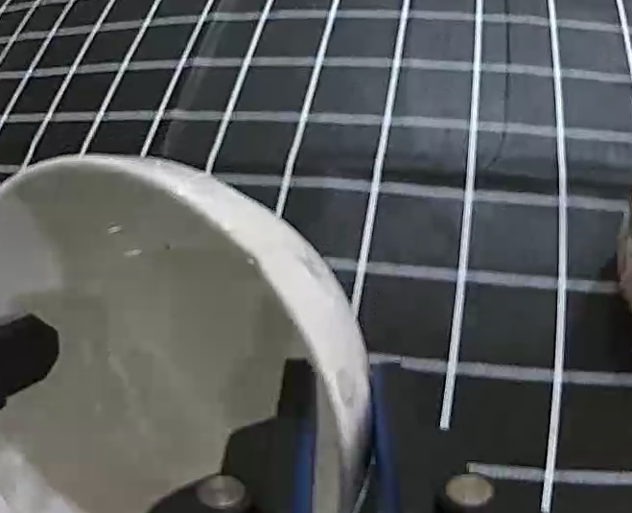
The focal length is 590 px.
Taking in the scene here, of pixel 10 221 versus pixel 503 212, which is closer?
pixel 10 221

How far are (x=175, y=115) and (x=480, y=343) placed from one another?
226mm

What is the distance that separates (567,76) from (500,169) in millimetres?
80

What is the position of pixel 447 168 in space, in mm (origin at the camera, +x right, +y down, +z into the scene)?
(68, -45, 296)

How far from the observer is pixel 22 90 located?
0.401 m

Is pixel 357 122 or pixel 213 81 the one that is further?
pixel 213 81

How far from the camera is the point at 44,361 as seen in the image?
13.9 centimetres

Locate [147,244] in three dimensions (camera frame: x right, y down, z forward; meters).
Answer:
(-0.042, -0.003, 0.141)

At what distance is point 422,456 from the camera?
0.089 metres

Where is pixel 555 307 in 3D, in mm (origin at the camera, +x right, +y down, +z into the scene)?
(109, 24, 253)

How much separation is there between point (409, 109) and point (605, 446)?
0.667ft

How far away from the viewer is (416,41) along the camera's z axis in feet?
1.112

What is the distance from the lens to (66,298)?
14.2 centimetres

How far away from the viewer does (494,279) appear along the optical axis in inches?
10.45

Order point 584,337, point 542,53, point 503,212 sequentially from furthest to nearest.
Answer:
point 542,53 → point 503,212 → point 584,337

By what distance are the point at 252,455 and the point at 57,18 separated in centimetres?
46.4

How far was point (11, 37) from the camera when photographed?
0.438 meters

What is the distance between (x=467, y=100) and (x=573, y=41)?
0.277ft

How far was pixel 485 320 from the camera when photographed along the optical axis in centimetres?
25.8

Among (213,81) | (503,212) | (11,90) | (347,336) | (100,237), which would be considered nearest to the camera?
(347,336)

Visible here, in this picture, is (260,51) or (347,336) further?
(260,51)

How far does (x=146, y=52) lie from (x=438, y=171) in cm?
22.7

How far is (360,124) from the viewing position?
31.9 centimetres
